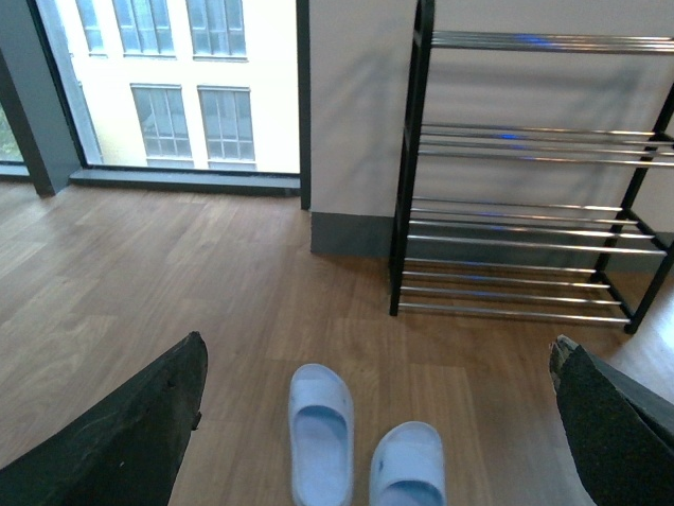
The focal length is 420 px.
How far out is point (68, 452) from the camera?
0.062 meters

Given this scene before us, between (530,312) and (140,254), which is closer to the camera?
(530,312)

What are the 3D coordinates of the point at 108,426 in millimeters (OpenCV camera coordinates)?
(-37, 28, 67)

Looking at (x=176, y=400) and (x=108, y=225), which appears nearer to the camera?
(x=176, y=400)

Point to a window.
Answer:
(179, 84)

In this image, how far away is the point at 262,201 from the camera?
135.6 centimetres

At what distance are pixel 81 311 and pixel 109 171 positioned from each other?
32.12 inches

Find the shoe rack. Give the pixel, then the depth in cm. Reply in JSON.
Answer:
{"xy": [528, 210], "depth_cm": 95.7}

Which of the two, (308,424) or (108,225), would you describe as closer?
(308,424)

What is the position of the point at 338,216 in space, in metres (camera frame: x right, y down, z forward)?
(0.004, -0.085, 1.010)

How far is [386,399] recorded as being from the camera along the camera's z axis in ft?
2.295

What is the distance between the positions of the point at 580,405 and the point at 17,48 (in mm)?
1639

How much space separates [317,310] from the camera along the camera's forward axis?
883mm

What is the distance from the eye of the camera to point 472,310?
871 millimetres

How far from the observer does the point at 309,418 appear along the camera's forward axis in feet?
2.069

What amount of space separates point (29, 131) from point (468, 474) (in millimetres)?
1514

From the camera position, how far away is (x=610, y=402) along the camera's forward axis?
0.078 metres

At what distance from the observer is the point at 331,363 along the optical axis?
76.2 cm

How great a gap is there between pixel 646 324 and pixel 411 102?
0.658 metres
